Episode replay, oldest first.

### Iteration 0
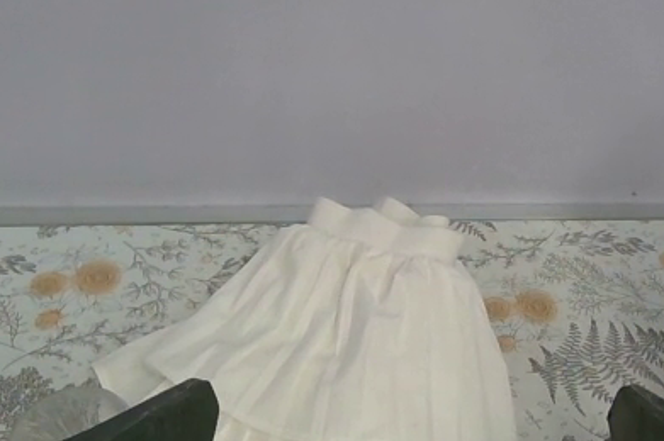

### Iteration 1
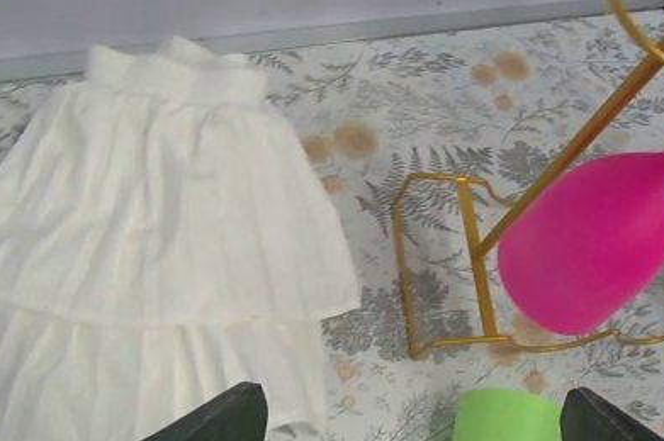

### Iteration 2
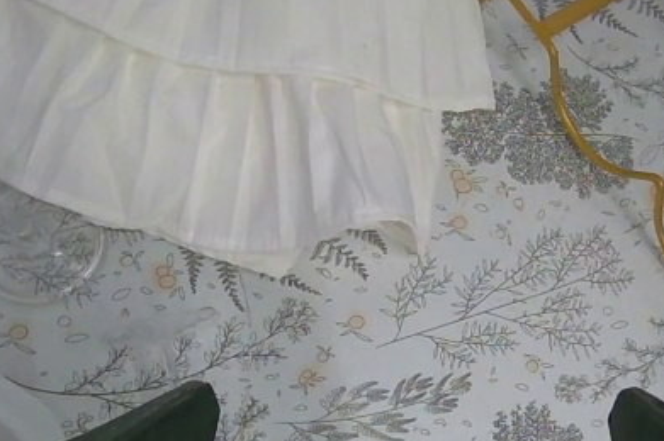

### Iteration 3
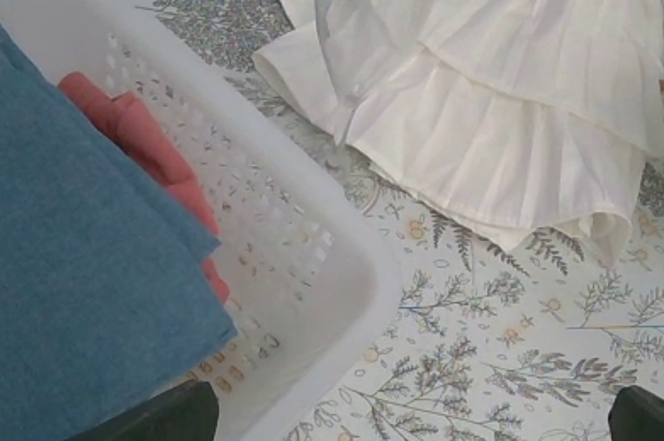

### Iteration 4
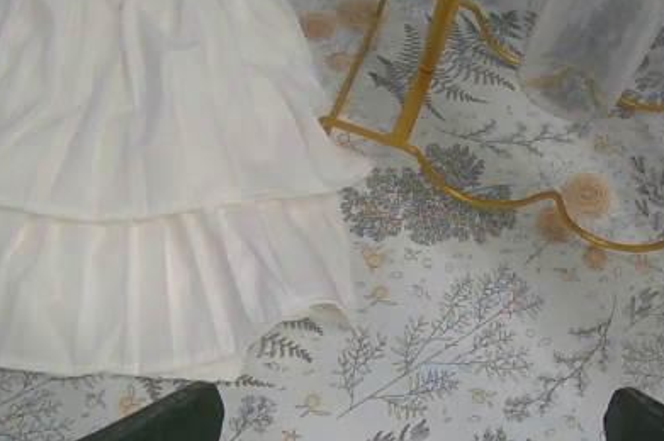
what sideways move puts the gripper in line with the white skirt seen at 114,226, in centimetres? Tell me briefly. Estimate: 18.0 centimeters left.
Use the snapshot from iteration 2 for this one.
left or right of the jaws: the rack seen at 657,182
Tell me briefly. Hmm, right.
